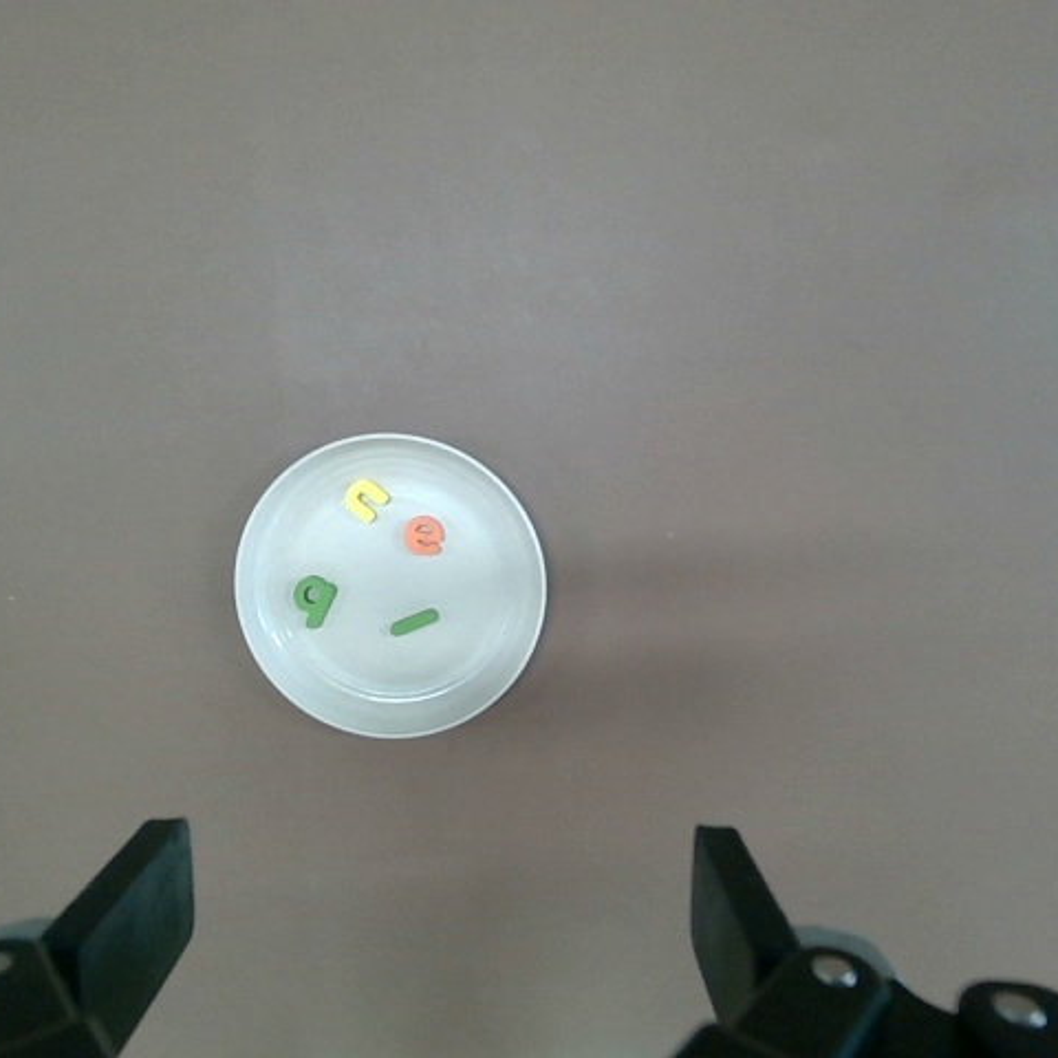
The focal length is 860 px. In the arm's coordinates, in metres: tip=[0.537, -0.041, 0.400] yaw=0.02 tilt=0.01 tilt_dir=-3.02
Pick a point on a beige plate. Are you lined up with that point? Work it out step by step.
Beige plate: at (497, 596)
Spot straight below the gripper: (490, 552)
Error right in the image: about 0.004 m
Error up in the image: about -0.028 m
Image right, in the arm's axes = (cos(yaw), sin(yaw)) = (cos(0.02), sin(0.02)) = (1.000, 0.020)
Image up, in the arm's axes = (-sin(yaw), cos(yaw)) = (-0.020, 1.000)
Move = error right * image right + error up * image up = 0.004 * (1.000, 0.020) + (-0.028) * (-0.020, 1.000) = (0.005, -0.028) m
Goal = tip + move = (0.537, -0.041) + (0.005, -0.028) = (0.542, -0.069) m
Length of the move = sqrt(0.005^2 + (-0.028)^2) = 0.028 m
Lined up (within 0.02 m)? 0.028 >= 0.02, so no
